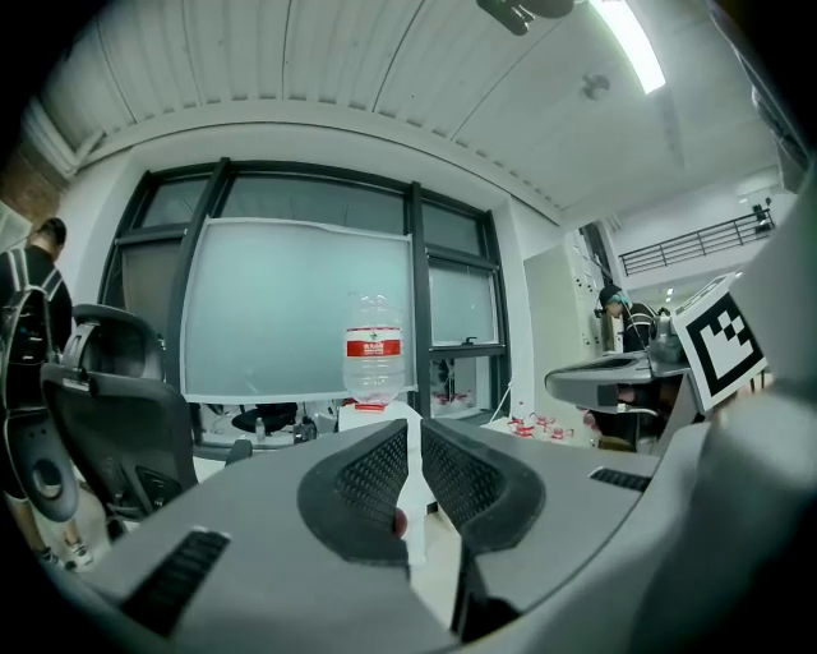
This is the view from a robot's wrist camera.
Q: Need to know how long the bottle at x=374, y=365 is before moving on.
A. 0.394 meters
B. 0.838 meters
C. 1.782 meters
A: A. 0.394 meters
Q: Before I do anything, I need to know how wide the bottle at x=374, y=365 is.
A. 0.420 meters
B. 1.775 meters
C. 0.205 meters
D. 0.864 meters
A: C. 0.205 meters
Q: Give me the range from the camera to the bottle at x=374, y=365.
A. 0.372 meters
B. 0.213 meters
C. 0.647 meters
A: C. 0.647 meters
